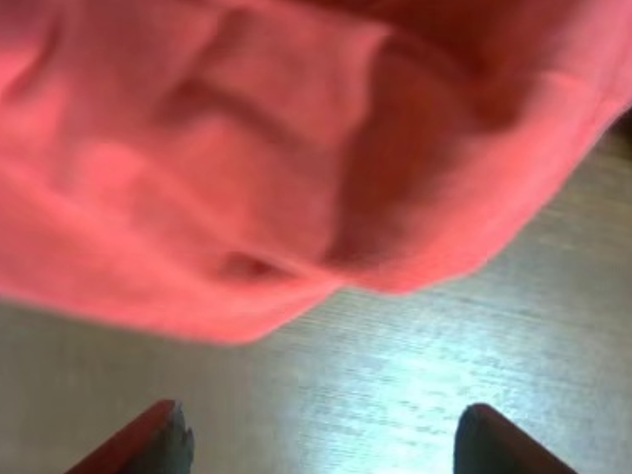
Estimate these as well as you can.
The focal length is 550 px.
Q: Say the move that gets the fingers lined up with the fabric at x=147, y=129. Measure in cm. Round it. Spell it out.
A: Six centimetres to the left / three centimetres up
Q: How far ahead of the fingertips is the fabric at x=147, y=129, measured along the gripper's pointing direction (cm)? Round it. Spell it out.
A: Eleven centimetres
